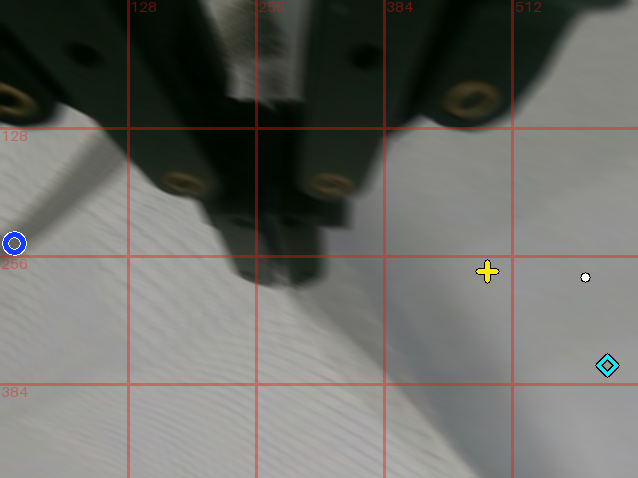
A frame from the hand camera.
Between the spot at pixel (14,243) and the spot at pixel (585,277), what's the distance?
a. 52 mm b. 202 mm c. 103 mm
b. 202 mm
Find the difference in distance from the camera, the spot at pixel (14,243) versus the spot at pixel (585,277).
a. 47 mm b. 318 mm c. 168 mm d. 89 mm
a. 47 mm
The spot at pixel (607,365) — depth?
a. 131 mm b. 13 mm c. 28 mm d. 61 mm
a. 131 mm
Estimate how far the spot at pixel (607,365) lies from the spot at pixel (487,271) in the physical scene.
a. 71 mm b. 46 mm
b. 46 mm
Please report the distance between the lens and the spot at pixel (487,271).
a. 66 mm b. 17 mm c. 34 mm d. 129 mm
d. 129 mm
